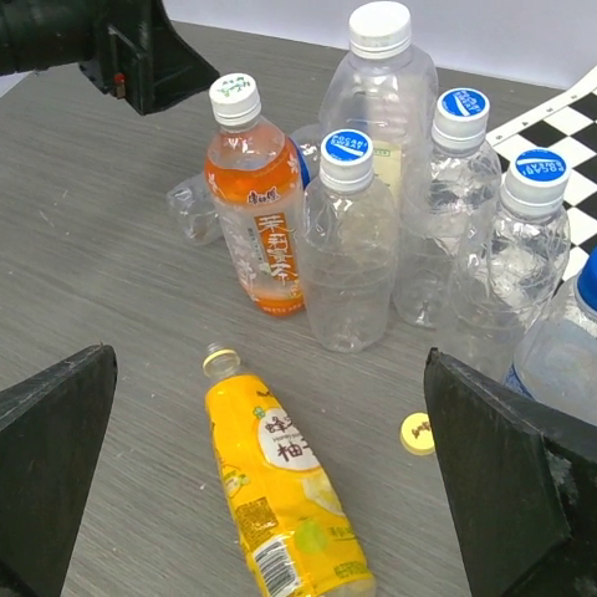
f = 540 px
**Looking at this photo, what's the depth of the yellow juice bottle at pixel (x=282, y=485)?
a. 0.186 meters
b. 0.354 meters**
b

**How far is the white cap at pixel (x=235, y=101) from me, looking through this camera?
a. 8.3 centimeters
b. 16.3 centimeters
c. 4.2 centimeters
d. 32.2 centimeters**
d

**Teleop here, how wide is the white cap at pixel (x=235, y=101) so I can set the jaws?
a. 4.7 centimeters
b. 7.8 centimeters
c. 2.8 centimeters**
c

